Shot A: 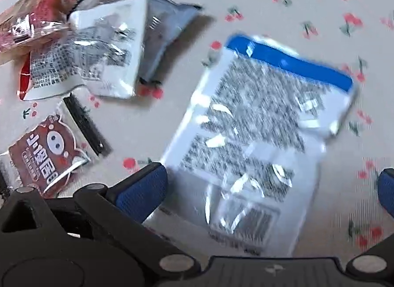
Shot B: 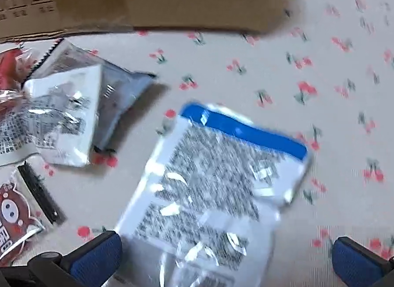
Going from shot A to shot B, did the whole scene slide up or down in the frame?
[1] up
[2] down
2
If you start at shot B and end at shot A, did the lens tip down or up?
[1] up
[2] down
2
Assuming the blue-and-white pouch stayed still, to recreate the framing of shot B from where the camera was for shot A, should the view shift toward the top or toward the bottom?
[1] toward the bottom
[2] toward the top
2
